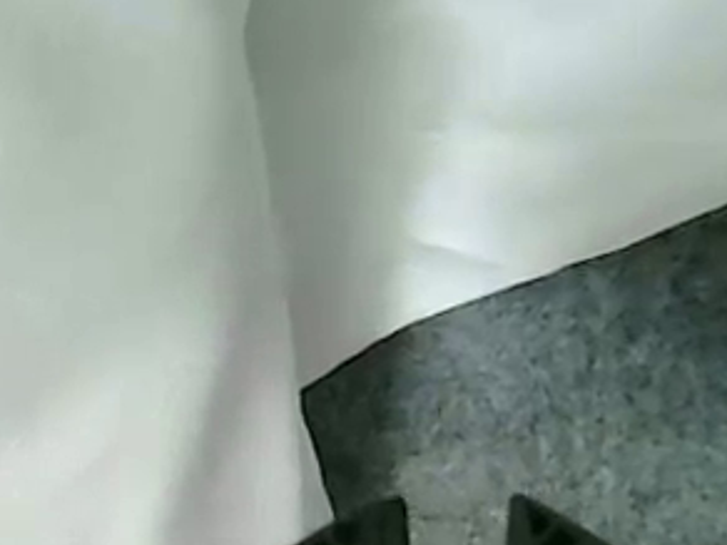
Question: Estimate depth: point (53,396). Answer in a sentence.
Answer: The estimated depth of point (53,396) from the camera is 118 millimetres.

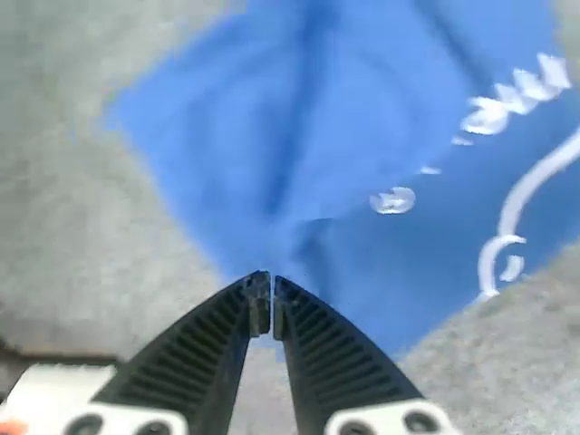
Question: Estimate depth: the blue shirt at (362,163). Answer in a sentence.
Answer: The estimated depth of the blue shirt at (362,163) from the camera is 180 millimetres.

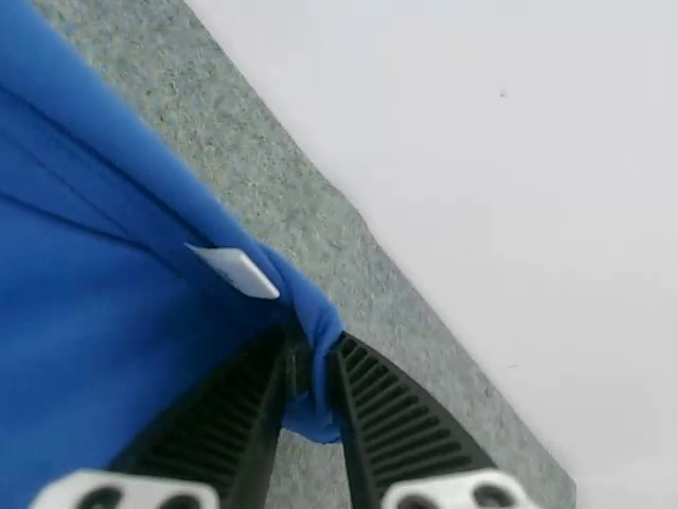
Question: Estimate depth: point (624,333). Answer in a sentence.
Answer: The estimated depth of point (624,333) from the camera is 349 millimetres.

